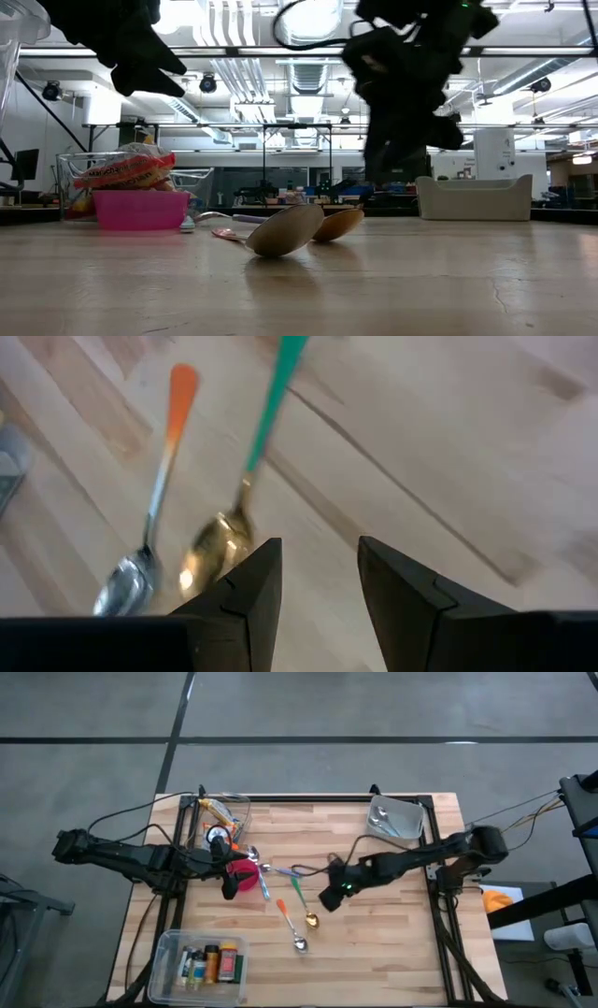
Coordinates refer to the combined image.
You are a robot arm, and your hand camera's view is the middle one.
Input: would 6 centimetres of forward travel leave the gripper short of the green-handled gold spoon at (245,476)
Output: Yes
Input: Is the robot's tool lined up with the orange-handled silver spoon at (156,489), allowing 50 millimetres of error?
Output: No
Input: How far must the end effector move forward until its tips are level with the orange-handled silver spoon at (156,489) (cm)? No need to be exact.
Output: 13 centimetres
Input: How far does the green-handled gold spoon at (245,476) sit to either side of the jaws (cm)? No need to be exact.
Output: Left by 5 centimetres
